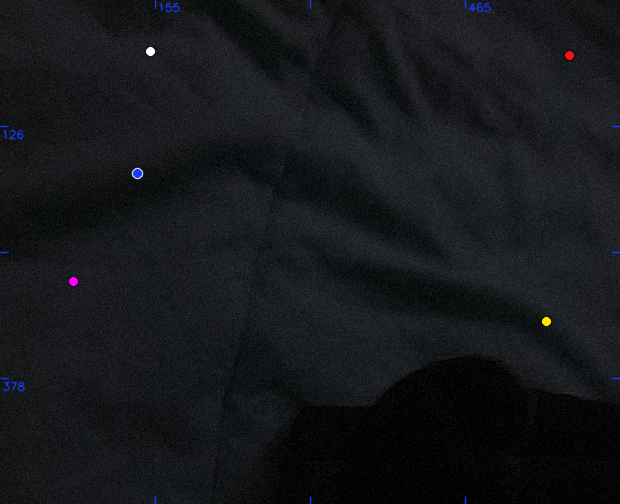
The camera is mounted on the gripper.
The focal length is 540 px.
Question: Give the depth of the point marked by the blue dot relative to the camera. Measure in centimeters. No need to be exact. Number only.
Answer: 19

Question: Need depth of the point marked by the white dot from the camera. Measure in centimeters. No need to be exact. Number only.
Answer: 22

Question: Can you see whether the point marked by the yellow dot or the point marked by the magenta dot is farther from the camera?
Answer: point marked by the yellow dot

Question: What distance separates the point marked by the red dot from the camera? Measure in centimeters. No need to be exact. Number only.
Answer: 39

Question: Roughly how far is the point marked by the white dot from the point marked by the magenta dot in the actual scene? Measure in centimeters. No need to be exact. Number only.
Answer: 11

